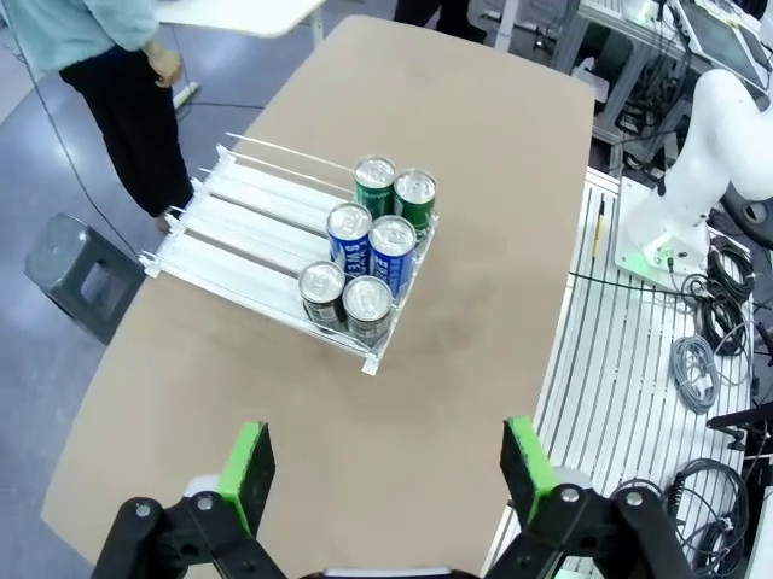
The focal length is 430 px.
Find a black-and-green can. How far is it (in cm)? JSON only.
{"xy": [375, 171], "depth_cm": 51.0}
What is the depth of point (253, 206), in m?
0.65
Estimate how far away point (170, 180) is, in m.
1.29
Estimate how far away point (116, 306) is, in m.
1.45
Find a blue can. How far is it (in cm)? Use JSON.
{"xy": [350, 222], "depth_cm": 48.2}
